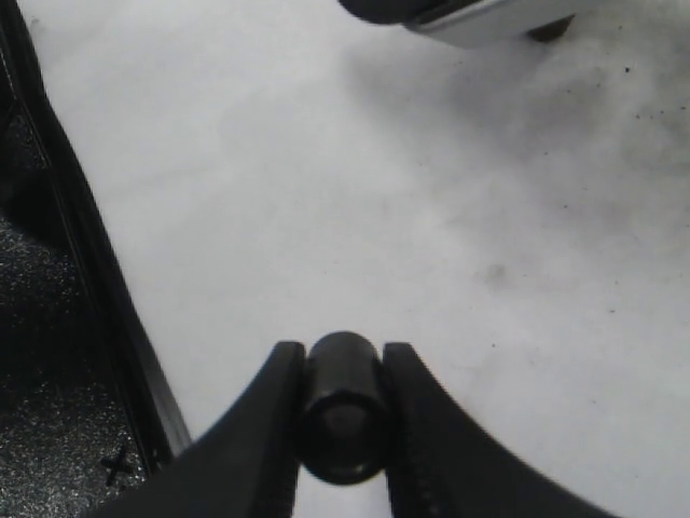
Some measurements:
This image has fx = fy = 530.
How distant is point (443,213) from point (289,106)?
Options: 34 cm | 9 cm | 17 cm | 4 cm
9 cm
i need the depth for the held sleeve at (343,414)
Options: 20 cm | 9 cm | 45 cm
9 cm
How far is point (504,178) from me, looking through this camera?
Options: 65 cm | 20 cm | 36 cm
20 cm
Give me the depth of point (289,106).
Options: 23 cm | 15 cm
23 cm
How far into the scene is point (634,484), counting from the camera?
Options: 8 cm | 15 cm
15 cm
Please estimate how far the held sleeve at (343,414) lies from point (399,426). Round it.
1 cm
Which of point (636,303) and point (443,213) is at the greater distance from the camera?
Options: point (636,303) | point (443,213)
point (443,213)
